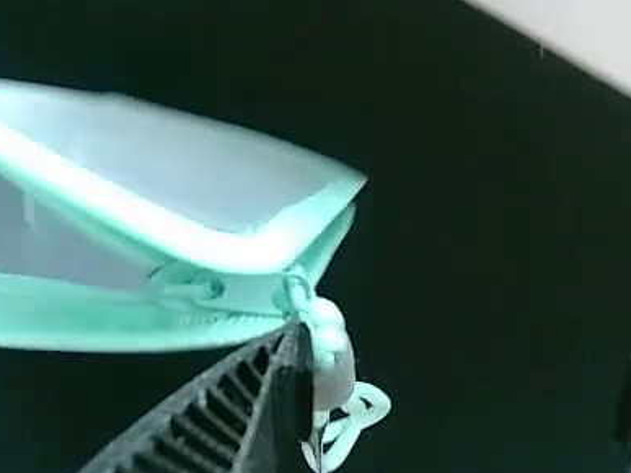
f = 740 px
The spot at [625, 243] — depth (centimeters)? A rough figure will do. 40 centimeters
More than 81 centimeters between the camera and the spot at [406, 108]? no
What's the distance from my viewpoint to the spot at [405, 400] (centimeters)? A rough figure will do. 36 centimeters
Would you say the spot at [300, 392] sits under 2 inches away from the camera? no
